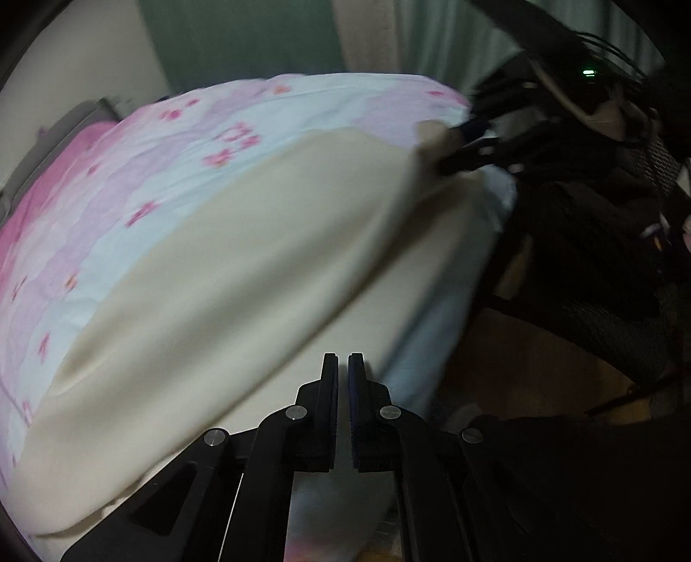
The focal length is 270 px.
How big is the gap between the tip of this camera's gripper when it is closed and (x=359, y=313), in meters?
0.054

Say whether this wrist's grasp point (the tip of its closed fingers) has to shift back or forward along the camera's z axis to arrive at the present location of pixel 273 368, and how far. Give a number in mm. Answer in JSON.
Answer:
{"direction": "forward", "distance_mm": 31}

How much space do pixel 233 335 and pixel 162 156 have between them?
44.5 centimetres

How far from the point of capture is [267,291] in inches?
7.33

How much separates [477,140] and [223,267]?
218 mm

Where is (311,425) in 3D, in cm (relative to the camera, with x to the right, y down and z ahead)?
(-1.0, 4.4, 8.1)

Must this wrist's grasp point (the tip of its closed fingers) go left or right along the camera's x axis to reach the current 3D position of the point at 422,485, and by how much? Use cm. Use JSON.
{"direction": "right", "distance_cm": 2.0}

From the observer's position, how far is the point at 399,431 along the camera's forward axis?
7.2 centimetres

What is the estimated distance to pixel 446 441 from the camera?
2.70 inches

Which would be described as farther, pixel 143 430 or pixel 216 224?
pixel 216 224

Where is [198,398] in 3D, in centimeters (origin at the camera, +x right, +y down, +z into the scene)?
(-9.8, 7.2, 15.2)

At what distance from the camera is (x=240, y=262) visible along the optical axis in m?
0.197

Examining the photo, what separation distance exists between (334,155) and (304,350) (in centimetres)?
20.6

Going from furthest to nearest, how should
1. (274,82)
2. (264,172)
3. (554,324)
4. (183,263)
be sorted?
(274,82) > (554,324) > (264,172) > (183,263)

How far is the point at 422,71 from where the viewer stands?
0.925m

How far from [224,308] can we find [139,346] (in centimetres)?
8.6

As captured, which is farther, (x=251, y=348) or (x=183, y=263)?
(x=183, y=263)

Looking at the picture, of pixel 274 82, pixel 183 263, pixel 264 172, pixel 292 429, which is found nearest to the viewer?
pixel 292 429

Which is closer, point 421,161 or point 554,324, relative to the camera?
point 421,161

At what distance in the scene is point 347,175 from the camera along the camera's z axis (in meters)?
0.239

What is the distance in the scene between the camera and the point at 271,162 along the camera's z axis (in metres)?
0.261

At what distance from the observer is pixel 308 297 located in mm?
181

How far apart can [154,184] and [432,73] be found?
4.269ft

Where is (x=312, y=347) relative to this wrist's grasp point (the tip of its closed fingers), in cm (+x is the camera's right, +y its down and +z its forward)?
(-1.9, 0.0, 3.7)

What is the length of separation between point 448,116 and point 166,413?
1.691ft

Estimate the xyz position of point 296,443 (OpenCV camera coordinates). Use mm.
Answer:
(-14, 47, 72)

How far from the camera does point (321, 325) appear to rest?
0.570ft
